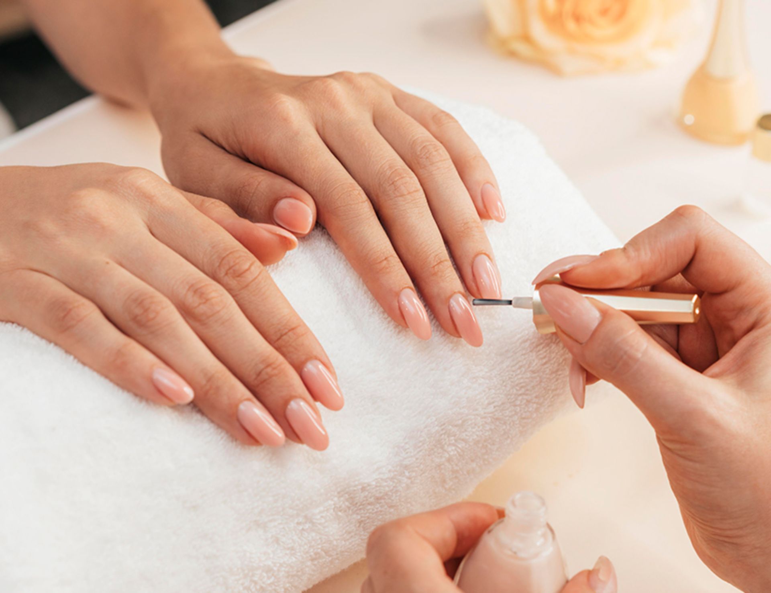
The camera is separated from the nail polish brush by 44.4 cm.
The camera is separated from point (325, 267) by 47.4 cm.
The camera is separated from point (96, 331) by 42.5 cm.
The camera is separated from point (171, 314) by 43.5 cm.
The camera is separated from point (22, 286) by 43.9 cm.
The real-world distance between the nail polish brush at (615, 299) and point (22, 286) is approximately 22.7 cm.
